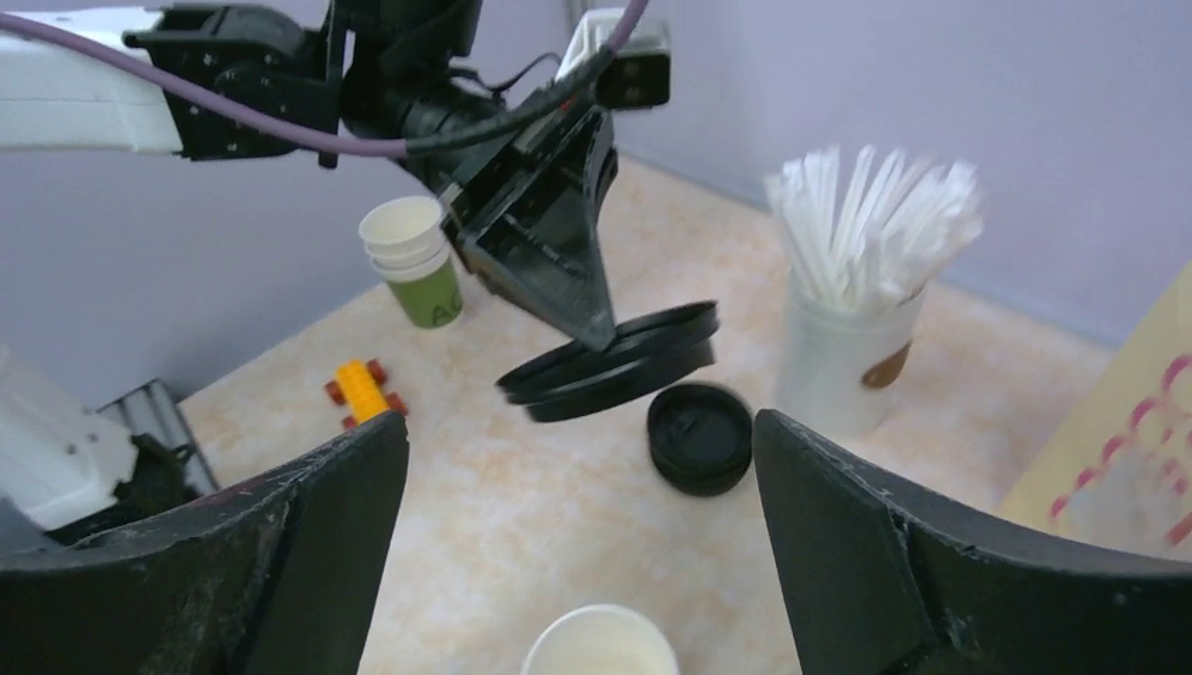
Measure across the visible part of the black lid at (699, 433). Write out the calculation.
True size ≈ 9.8 cm
Edges: (699, 384), (699, 495)
Size in pixels = 495 − 384 = 111 px
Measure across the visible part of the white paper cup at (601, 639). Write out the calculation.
True size ≈ 7.4 cm
Edges: (539, 639), (665, 639)
Size in pixels = 665 − 539 = 126 px
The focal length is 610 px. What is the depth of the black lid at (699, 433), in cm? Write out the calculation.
Distance from the camera = focal length × true size ÷ size in pixels = 610 × 9.8 ÷ 111 = 53.9 cm
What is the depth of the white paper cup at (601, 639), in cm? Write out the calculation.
Distance from the camera = focal length × true size ÷ size in pixels = 610 × 7.4 ÷ 126 = 35.8 cm
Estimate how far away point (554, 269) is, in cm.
28.7
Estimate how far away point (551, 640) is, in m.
0.359
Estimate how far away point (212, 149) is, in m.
0.293
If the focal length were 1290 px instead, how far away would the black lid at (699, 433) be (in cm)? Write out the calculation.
Distance from the camera = focal length × true size ÷ size in pixels = 1290 × 9.8 ÷ 111 = 113.9 cm
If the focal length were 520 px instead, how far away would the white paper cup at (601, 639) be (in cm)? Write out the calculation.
Distance from the camera = focal length × true size ÷ size in pixels = 520 × 7.4 ÷ 126 = 30.5 cm
